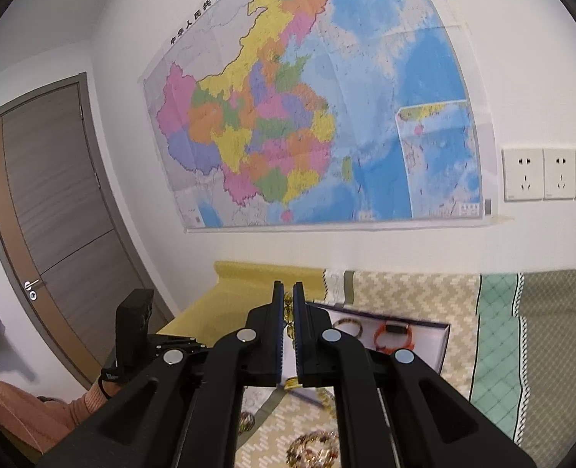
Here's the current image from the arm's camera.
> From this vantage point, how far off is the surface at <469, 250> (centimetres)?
33.2
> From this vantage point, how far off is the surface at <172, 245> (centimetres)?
102.8
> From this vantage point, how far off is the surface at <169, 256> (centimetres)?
112.4
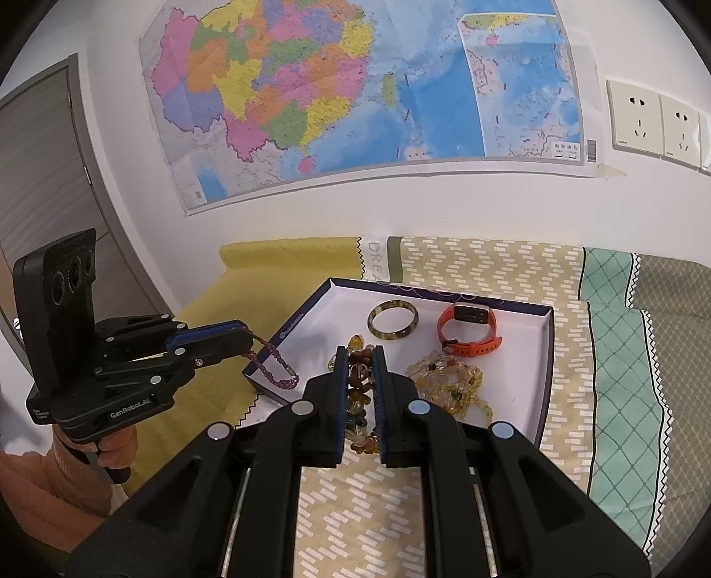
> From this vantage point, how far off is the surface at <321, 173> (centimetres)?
41.2
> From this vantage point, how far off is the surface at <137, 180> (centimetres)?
75.4
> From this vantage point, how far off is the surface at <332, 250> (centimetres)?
46.8
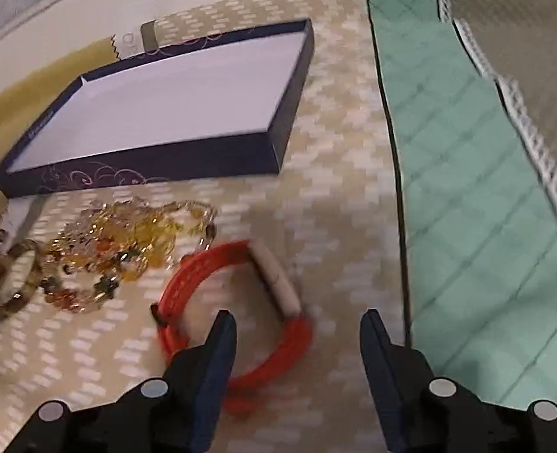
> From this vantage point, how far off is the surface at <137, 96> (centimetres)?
33.7
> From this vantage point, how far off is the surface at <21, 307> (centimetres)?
19.3
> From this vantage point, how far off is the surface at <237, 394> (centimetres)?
13.0
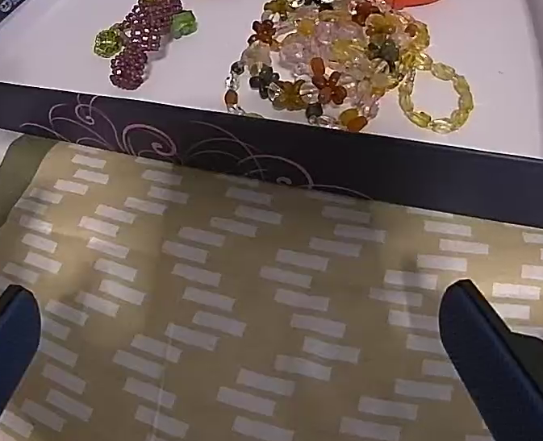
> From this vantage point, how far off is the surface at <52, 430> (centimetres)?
12.8
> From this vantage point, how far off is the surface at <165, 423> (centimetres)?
12.8
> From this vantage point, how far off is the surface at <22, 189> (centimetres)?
18.5
